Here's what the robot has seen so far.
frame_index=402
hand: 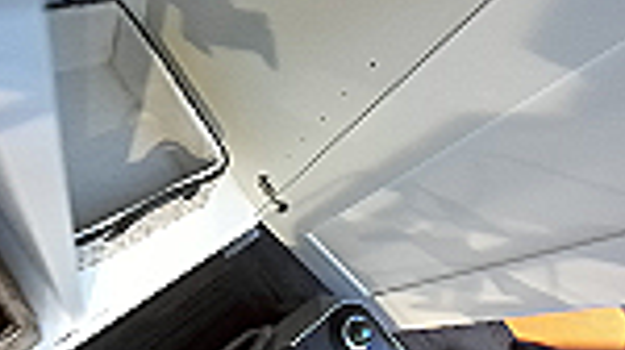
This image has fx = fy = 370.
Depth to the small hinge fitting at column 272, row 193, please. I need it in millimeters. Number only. 785
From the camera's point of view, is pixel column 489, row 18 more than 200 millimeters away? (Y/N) Y
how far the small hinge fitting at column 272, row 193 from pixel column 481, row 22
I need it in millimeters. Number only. 513
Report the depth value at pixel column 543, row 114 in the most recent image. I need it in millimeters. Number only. 389
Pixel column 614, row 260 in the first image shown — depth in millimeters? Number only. 425
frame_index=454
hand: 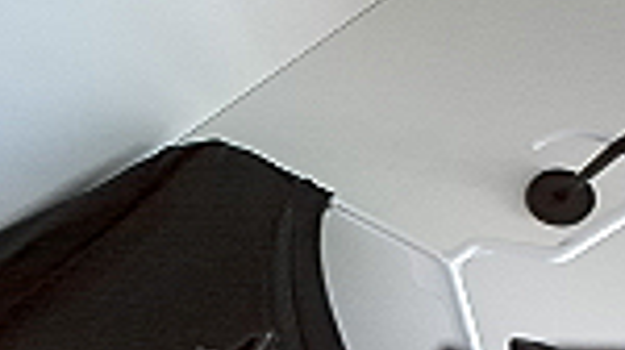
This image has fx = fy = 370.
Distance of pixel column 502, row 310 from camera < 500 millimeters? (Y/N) Y
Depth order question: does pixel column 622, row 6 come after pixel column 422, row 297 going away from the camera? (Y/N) Y
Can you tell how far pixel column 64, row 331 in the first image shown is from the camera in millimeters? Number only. 612
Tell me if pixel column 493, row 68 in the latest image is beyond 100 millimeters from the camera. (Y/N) Y
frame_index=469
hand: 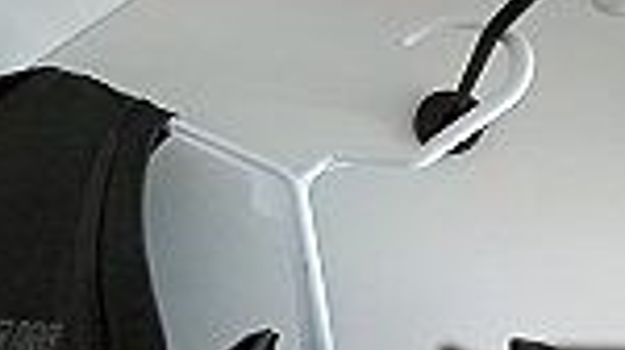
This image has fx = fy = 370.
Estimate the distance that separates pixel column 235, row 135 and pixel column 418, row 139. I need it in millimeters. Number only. 109
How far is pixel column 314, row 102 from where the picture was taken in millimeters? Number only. 231
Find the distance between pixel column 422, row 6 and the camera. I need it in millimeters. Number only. 242
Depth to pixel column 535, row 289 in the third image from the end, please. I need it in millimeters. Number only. 521
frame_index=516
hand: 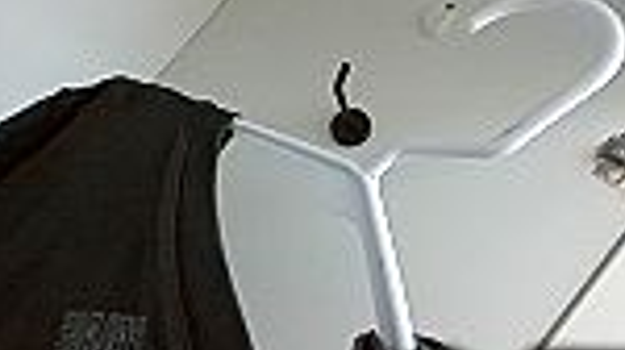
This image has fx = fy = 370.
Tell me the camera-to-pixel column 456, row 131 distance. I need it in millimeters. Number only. 352
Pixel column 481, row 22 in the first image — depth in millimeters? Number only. 386
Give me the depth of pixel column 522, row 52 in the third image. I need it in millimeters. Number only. 218
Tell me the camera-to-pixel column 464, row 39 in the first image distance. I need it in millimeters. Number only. 403
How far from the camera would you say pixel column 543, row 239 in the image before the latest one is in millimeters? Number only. 191
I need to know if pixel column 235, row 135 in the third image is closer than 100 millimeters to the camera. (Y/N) N
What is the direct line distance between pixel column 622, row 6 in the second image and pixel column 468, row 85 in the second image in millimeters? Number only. 126
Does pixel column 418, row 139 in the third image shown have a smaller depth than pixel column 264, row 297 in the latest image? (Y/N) Y
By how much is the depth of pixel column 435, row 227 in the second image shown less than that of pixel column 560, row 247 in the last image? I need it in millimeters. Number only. 62
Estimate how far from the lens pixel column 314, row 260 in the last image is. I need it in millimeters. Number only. 355
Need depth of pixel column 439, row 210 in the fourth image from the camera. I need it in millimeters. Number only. 337
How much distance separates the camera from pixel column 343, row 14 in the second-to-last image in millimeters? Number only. 249
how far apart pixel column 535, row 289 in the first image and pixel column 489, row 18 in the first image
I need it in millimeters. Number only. 379
